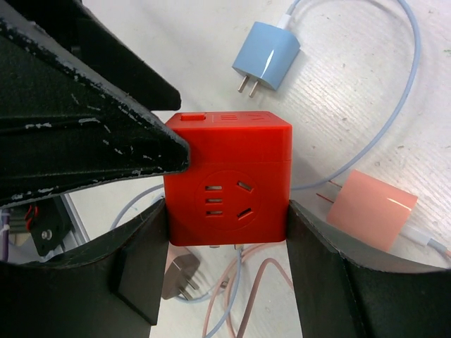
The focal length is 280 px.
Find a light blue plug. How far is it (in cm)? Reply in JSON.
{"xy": [270, 49], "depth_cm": 22.0}
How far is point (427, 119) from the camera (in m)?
0.188
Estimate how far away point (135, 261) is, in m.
0.091
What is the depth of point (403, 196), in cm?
16.9
